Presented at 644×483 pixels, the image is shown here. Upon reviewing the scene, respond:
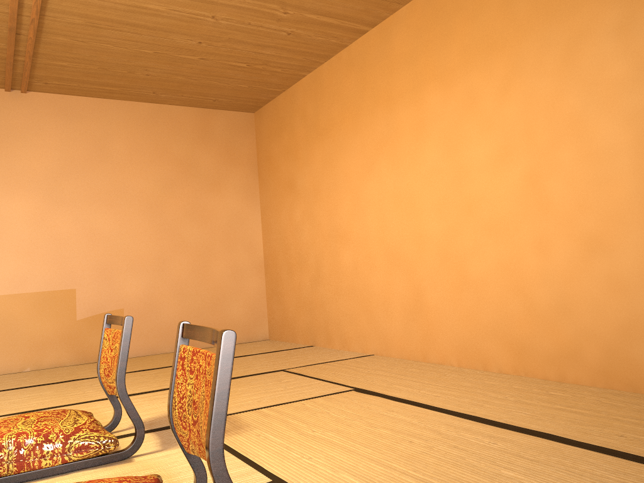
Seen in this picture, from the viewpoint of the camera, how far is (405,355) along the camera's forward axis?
4063 mm

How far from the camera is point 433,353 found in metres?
3.80

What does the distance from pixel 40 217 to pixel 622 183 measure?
4615 mm

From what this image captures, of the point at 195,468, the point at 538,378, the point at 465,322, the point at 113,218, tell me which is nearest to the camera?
the point at 195,468

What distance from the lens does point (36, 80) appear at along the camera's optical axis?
15.8 feet

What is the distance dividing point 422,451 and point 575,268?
1.42 m

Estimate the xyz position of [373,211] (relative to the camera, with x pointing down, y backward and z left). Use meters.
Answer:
(-0.32, -4.32, -0.40)

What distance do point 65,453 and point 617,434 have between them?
1.99 meters

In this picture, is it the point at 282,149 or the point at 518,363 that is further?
the point at 282,149

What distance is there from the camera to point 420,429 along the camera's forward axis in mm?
2247

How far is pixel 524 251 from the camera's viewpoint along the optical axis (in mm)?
3123

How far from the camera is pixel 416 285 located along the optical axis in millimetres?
3925

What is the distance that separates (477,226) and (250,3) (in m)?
2.10

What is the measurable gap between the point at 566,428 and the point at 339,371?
1.82 metres

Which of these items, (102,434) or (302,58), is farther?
(302,58)

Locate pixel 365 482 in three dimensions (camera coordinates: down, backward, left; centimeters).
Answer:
(71, -172, -13)

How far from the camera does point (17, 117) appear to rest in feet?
16.3

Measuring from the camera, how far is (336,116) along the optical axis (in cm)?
473

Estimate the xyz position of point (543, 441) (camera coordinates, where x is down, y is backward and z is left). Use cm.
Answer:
(68, -200, -79)

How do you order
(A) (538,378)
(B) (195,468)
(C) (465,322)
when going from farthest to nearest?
1. (C) (465,322)
2. (A) (538,378)
3. (B) (195,468)

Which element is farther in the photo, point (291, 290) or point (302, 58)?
point (291, 290)

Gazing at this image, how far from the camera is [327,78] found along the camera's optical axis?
15.8 ft

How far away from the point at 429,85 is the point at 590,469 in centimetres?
270
